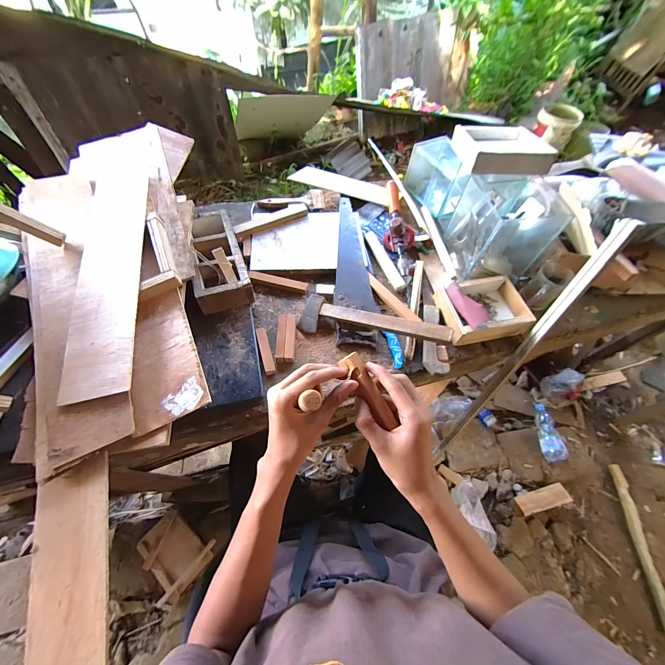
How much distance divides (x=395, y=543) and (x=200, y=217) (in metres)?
0.809

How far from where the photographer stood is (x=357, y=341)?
0.600 m

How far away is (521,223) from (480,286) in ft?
0.566

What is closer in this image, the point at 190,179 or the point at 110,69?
the point at 110,69

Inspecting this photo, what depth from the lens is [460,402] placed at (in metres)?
1.307

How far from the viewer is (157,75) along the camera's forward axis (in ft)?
5.572

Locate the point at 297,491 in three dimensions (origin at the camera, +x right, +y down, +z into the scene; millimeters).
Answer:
(-129, 592, 1074)

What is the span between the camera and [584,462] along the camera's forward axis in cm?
124.3

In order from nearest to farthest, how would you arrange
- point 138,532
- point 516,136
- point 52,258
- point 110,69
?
point 52,258
point 516,136
point 138,532
point 110,69

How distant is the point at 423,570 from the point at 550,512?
100.7 centimetres

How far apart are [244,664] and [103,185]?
854 mm

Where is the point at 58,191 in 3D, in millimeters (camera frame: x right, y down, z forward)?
(-607, -312, 639)

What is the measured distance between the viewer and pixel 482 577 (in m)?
0.317

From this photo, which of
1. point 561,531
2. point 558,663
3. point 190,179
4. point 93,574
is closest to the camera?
point 558,663

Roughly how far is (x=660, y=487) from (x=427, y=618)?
1637mm

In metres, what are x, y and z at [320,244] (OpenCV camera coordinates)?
(-0.031, -0.223, 0.730)

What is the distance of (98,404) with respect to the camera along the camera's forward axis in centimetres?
44.4

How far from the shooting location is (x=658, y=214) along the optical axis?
67.8 centimetres

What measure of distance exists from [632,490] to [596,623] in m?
0.531

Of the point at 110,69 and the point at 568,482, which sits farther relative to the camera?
the point at 110,69

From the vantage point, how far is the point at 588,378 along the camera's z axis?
1.454 meters

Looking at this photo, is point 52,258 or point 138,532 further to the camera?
point 138,532

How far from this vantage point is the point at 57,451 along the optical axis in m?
0.416
